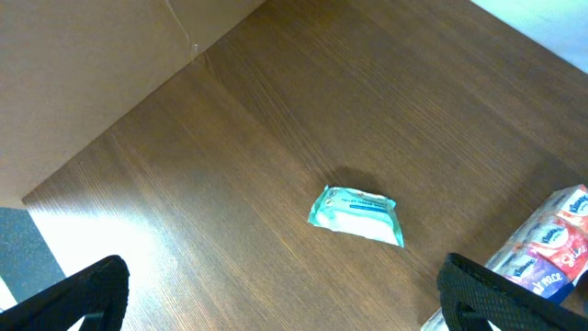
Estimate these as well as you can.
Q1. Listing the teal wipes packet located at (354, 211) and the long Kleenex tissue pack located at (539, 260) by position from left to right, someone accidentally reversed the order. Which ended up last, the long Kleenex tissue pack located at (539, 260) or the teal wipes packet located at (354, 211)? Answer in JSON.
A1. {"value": "the teal wipes packet"}

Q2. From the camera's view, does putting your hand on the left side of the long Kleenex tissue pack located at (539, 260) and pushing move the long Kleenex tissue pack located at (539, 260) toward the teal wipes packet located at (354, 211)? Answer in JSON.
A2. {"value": "no"}

